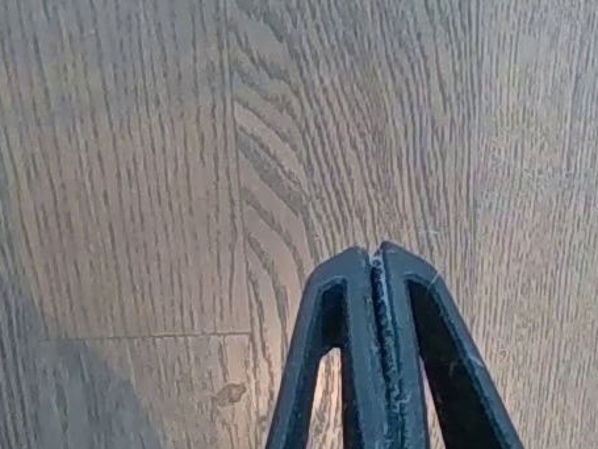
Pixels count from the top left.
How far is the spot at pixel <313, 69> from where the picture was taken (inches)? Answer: 17 inches.
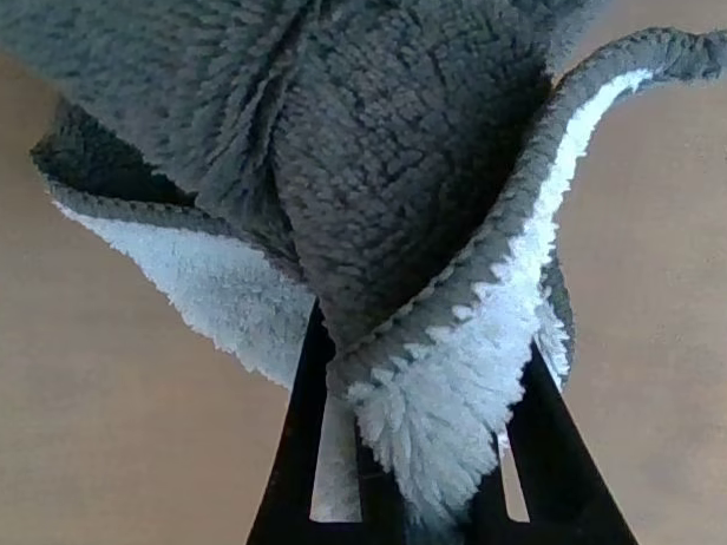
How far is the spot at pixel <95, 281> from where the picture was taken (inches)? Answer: 6 inches.
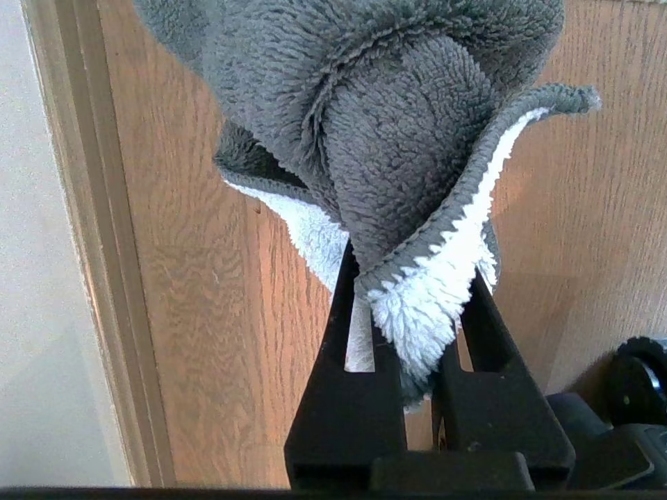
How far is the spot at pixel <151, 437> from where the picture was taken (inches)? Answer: 23 inches.
